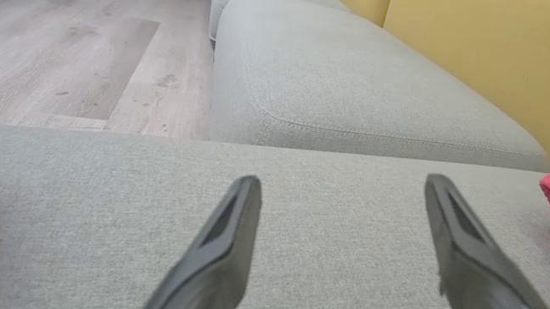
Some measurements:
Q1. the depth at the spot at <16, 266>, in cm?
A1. 22

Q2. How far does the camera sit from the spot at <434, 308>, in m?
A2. 0.23

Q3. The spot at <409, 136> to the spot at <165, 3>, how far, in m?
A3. 2.37

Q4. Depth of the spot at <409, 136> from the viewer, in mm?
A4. 606

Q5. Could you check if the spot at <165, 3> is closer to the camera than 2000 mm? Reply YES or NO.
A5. NO

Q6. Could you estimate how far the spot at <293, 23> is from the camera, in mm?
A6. 1013

